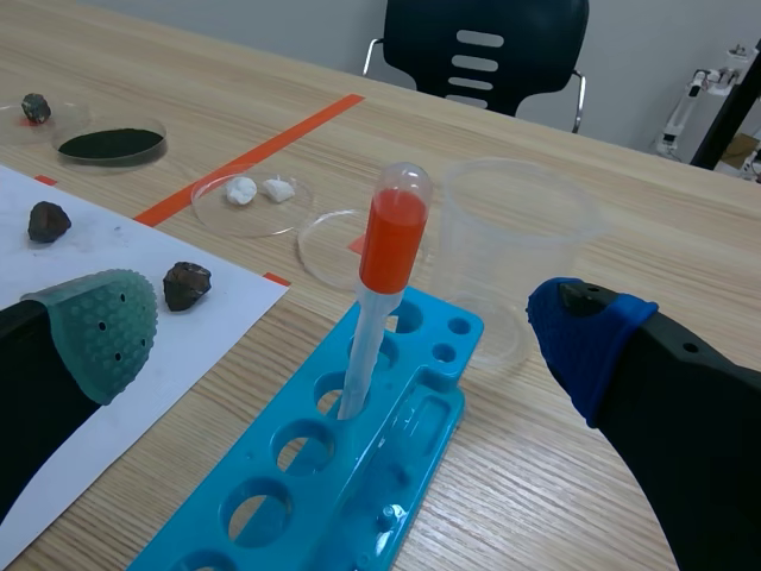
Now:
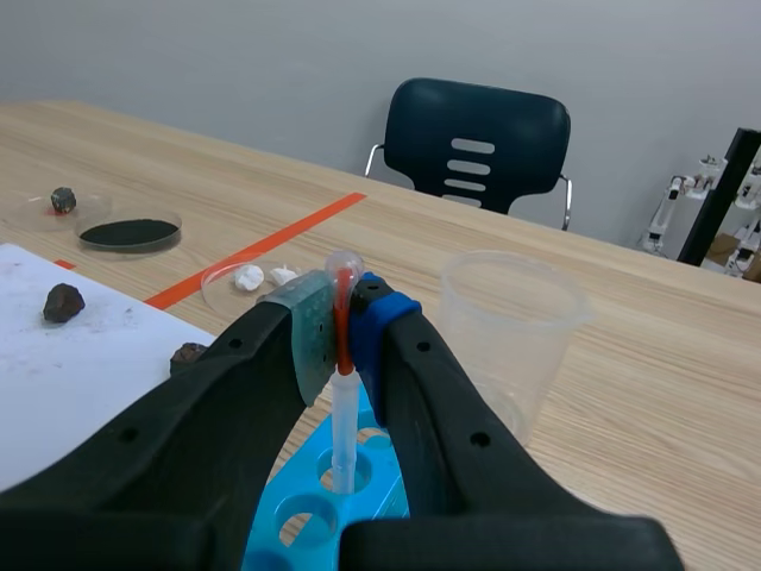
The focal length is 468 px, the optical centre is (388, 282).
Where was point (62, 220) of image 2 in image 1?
[37, 131]
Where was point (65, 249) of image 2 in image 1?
[44, 163]
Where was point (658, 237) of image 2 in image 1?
[672, 138]
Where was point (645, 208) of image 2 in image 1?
[662, 107]
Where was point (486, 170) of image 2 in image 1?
[494, 66]
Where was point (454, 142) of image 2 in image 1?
[460, 34]
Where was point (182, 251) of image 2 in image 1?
[169, 163]
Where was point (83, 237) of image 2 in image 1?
[62, 150]
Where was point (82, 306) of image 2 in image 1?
[68, 225]
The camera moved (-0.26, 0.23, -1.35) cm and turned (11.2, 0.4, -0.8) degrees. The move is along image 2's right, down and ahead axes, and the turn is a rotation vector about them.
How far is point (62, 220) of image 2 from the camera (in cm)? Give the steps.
Match in image 1: (37, 131)
Lens distortion: small
Corrected for the turn = (37, 131) rotated by (-11.2, -0.4, 0.8) degrees = (49, 222)
Shift in x = 49 - 62 = -13 px
Pixels from centre = 49 - 388 = -339 px
Depth = (focal length · move right - pixels from centre · move ahead) / shift = (468 · (-0.26) - (-339) · (-1.35)) / (-13) = (-121.68 - 457.65) / (-13) = -579.33 / (-13) = 44.6 cm
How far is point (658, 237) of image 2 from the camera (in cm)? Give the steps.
Match in image 1: (672, 138)
Lens distortion: small
Corrected for the turn = (672, 138) rotated by (-11.2, -0.4, 0.8) degrees = (658, 238)
Shift in y = 238 - 237 = 1 px, too small to triangulate
Estimated depth ≈ 164.7 cm
